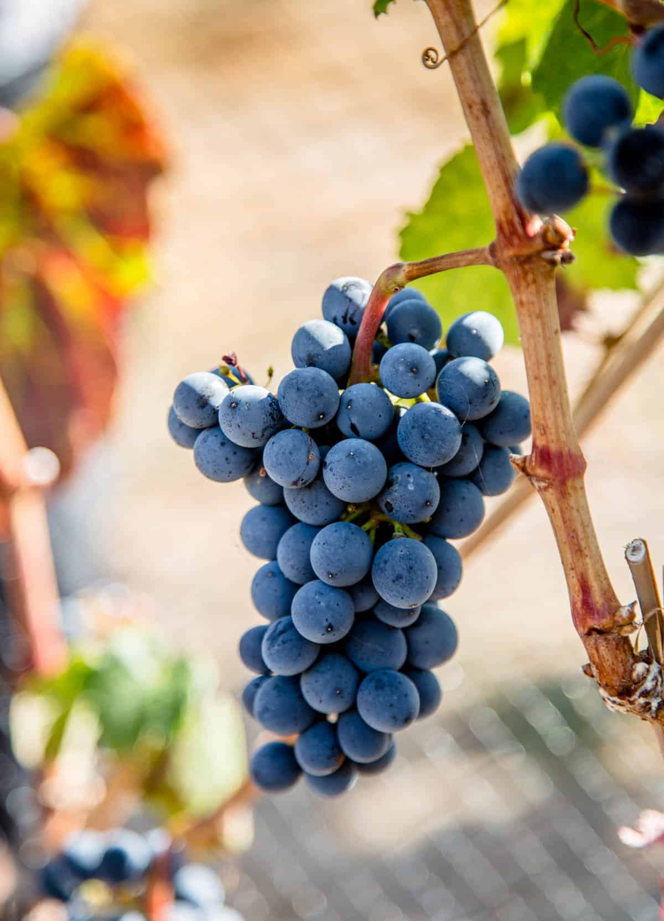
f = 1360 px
I want to know how far the single blue grape at column 553, row 180 is from the camera.
The single blue grape at column 553, row 180 sits about 24.7 centimeters away.

I want to know how far the green grape leaf at column 458, row 232 is from the camera.
The green grape leaf at column 458, row 232 sits about 37.7 centimeters away.

I want to know how far the cluster of dark purple grapes at column 353, row 521 is from the camera.
The cluster of dark purple grapes at column 353, row 521 sits about 31.7 centimeters away.

wondering how long the cluster of dark purple grapes at column 353, row 521 is
Somewhere around 11.7 centimeters.

